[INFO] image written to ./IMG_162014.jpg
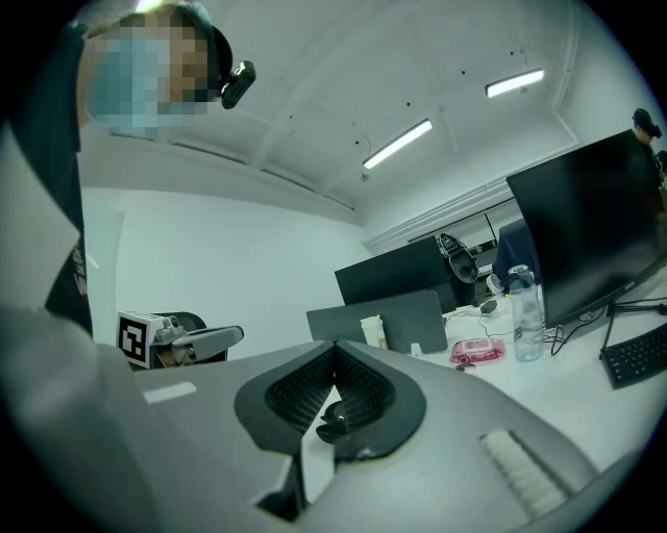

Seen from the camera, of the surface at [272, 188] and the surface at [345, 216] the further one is the surface at [345, 216].
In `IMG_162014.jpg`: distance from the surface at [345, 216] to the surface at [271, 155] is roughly 7 feet
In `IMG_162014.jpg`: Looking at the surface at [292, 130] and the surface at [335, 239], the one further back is the surface at [335, 239].
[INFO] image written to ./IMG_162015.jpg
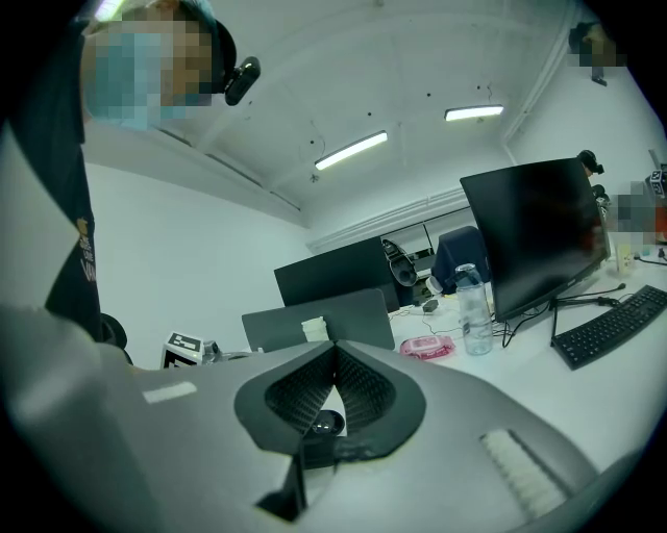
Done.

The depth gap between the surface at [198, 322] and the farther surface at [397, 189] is 6 feet.
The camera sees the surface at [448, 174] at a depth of 8 feet.
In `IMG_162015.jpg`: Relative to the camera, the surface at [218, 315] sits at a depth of 5 feet.
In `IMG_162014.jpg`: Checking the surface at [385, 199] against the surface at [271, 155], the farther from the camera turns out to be the surface at [385, 199].
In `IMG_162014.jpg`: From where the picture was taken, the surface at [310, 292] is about 7 feet away.
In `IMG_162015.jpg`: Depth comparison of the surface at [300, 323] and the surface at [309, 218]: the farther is the surface at [309, 218].
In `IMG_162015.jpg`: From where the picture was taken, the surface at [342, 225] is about 11 feet away.
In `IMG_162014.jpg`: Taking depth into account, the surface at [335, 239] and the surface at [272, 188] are 5 feet apart.
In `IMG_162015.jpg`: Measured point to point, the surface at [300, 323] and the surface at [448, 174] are 12 feet apart.
